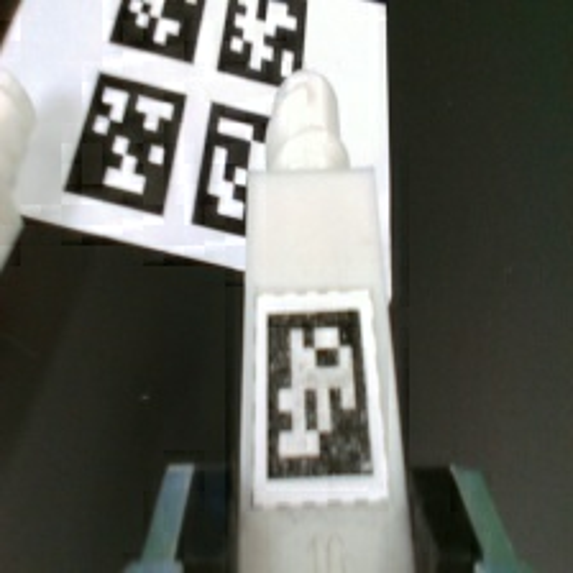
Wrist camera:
Say whether point (x=415, y=124) is located less than 55 centimeters from the camera that shot this. Yep.
Say whether point (x=88, y=75) is located less than 50 centimeters from the camera that shot this. Yep.
Say whether point (x=344, y=52) is located less than 20 centimeters from the camera that shot this. Nope.
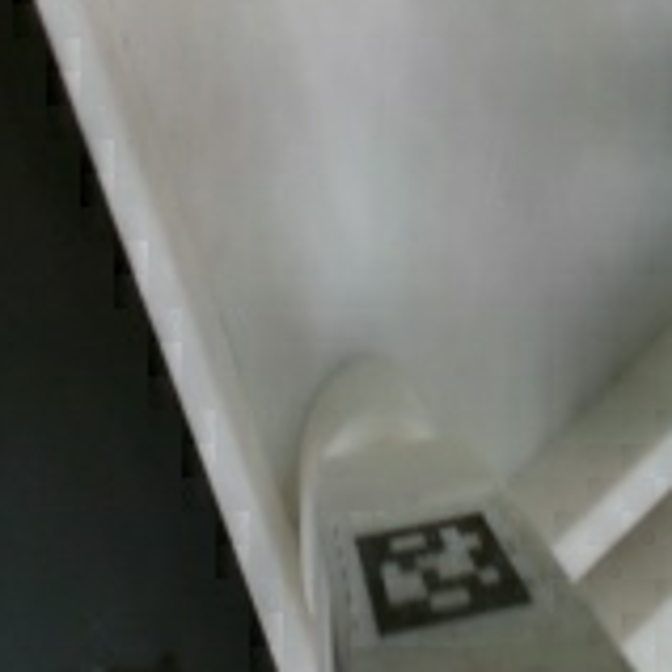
Say whether point (x=217, y=2) is located less than 6 centimeters from the camera that shot this. Nope.
Say whether point (x=204, y=551) is located less than 7.8 centimeters from the camera that shot this. Nope.
Say whether point (x=488, y=23) is located less than 24 centimeters from the camera that shot this. Yep.
